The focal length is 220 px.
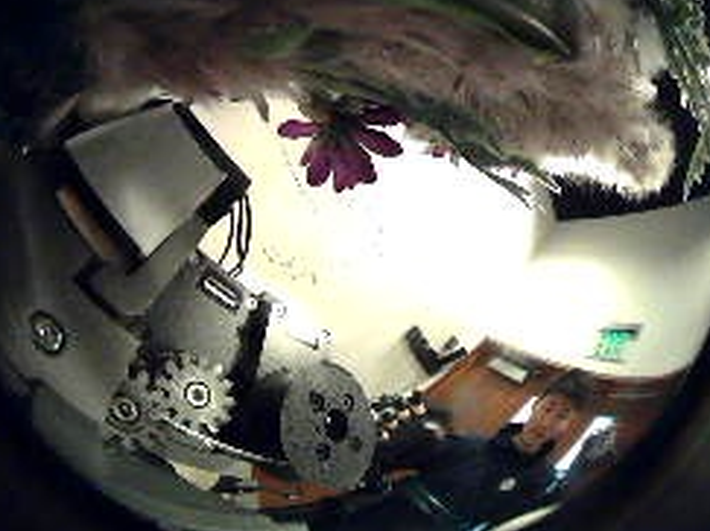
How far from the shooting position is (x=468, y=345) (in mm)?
1464

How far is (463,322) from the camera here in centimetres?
143.9

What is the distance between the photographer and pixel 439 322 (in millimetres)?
1390

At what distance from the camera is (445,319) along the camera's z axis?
1401 mm

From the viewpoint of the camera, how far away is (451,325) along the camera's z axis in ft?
4.643

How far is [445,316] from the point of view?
139.9 centimetres
